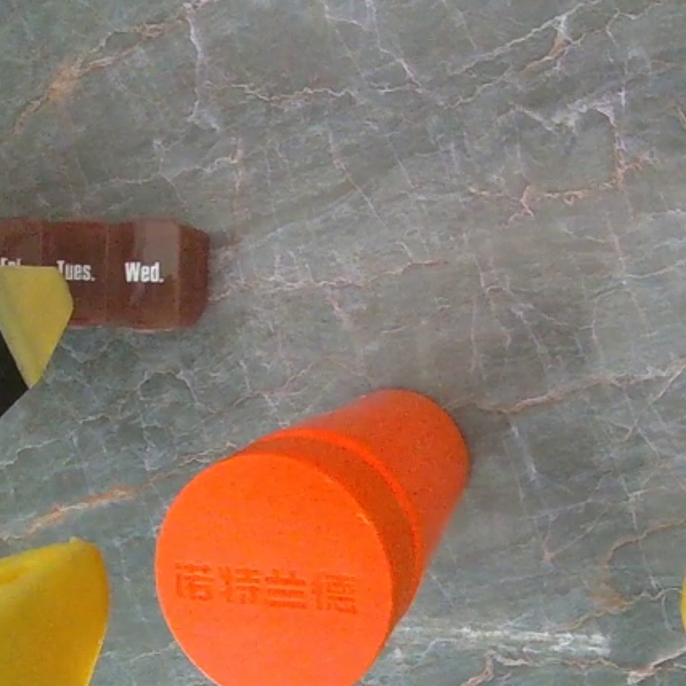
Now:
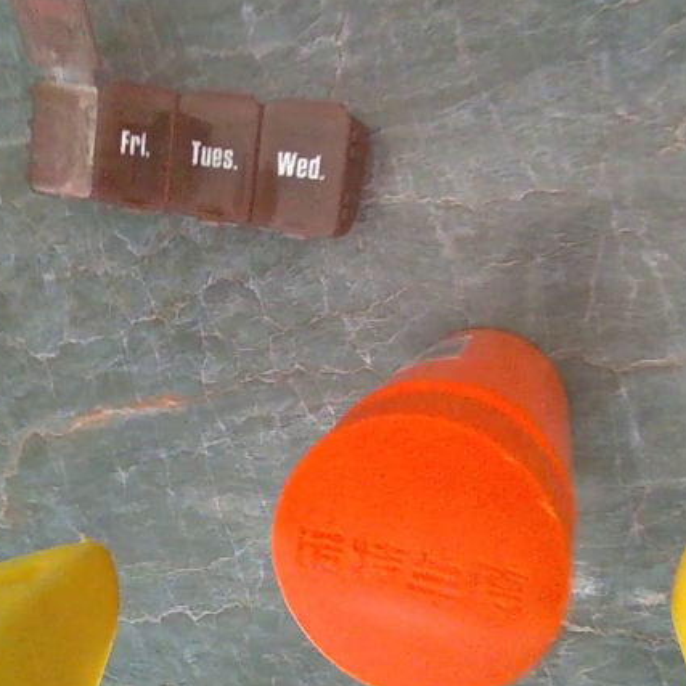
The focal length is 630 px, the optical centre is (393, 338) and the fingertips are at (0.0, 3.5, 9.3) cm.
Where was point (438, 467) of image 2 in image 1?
[275, 496]
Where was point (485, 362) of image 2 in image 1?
[357, 412]
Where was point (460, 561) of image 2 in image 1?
[304, 573]
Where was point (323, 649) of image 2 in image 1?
[208, 673]
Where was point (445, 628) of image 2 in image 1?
[300, 635]
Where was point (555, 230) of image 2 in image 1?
[434, 295]
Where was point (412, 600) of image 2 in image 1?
[270, 613]
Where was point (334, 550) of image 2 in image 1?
[205, 579]
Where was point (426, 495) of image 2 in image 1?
[270, 521]
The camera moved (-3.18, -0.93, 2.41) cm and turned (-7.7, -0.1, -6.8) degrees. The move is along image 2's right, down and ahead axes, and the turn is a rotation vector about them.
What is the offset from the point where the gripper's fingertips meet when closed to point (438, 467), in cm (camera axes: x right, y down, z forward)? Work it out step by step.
In image 1: (275, 496)
Lens distortion: small
With the camera's turn undone = (275, 496) rotated by (7.7, 0.1, 6.8) degrees = (266, 394)
Disparity in x = 266 - 438 = -172 px
Pixels from centre = 266 - 393 = -127 px
Depth = (focal length · move right - pixels from centre · move ahead) / disparity = (630 · (-3.18) - (-127) · 2.41) / (-172) = (-2003.4 - (-306.07)) / (-172) = -1697.33 / (-172) = 9.9 cm
Right of the camera = (x - centre x) · depth / focal length = (438 - 393) · 9.9 / 630 = 0.7 cm
Down from the camera = (y - centre y) · depth / focal length = (467 - 338) · 9.9 / 630 = 2.0 cm
Offset = (right, down, depth) - fingertips = (0.7, 2.0, 9.9) - (0.0, 3.5, 9.3) = (0.7, -1.5, 0.6) cm
Would closing now pinch that exact spot? maybe
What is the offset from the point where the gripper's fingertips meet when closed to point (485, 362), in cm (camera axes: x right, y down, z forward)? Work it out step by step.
In image 1: (357, 412)
Lens distortion: small
With the camera's turn undone = (357, 412) rotated by (7.7, 0.1, 6.8) degrees = (355, 323)
Disparity in x = 355 - 485 = -130 px
Pixels from centre = 355 - 393 = -38 px
Depth = (focal length · move right - pixels from centre · move ahead) / disparity = (630 · (-3.18) - (-38) · 2.41) / (-130) = (-2003.4 - (-91.58)) / (-130) = -1911.82 / (-130) = 14.7 cm
Right of the camera = (x - centre x) · depth / focal length = (485 - 393) · 14.7 / 630 = 2.1 cm
Down from the camera = (y - centre y) · depth / focal length = (362 - 338) · 14.7 / 630 = 0.6 cm
Offset = (right, down, depth) - fingertips = (2.1, 0.6, 14.7) - (0.0, 3.5, 9.3) = (2.1, -2.9, 5.4) cm
Would closing now pinch that exact spot? no
